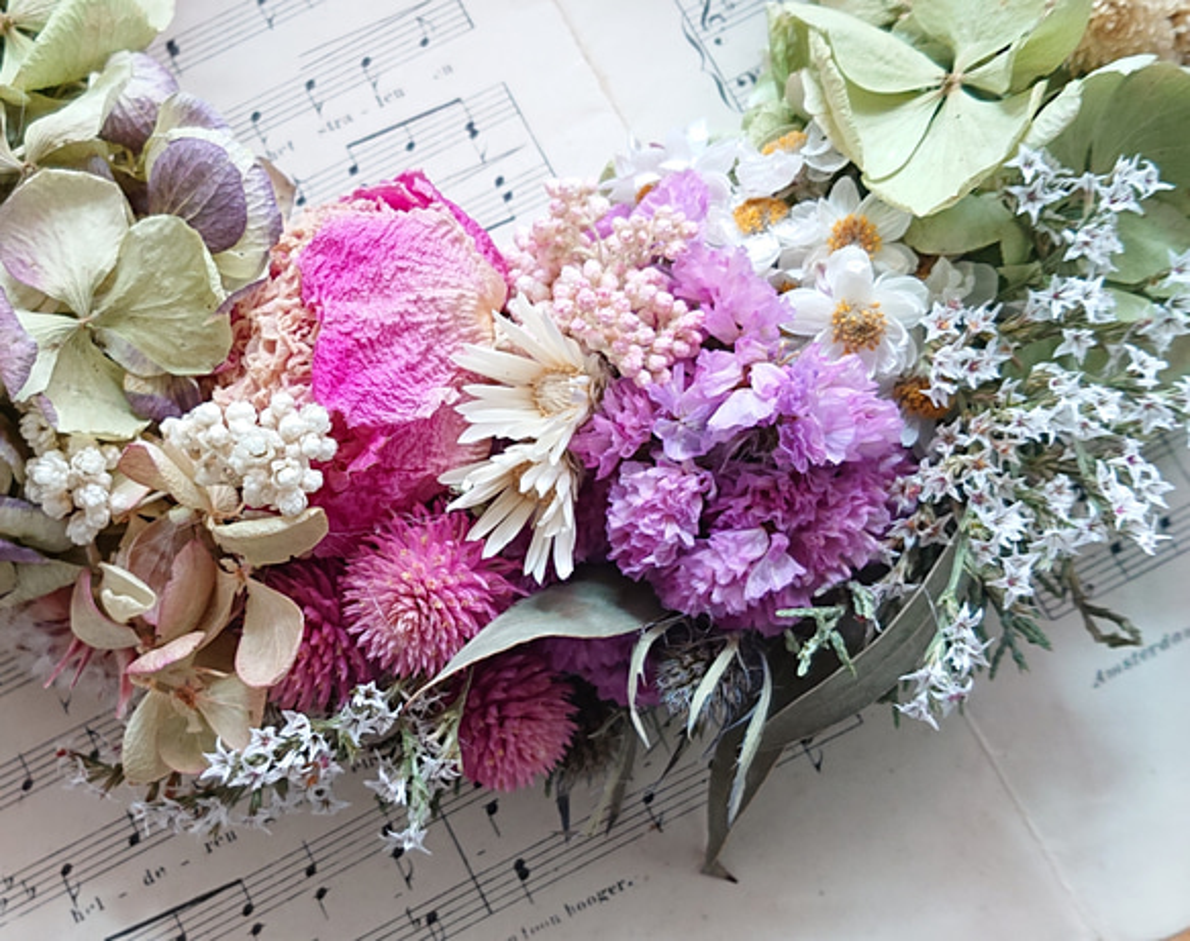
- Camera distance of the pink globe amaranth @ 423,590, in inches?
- The distance from the camera to the pink globe amaranth @ 423,590 is 9.0 in.
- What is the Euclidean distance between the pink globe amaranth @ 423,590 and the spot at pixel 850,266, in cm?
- The real-world distance between the pink globe amaranth @ 423,590 and the spot at pixel 850,266 is approximately 7.5 cm.
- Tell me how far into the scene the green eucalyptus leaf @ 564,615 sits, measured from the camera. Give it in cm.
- The range from the camera to the green eucalyptus leaf @ 564,615 is 23.4 cm.
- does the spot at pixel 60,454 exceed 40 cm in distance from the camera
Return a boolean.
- false
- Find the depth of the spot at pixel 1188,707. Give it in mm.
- The spot at pixel 1188,707 lies at roughly 274 mm from the camera.
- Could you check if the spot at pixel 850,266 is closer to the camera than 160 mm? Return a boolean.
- false
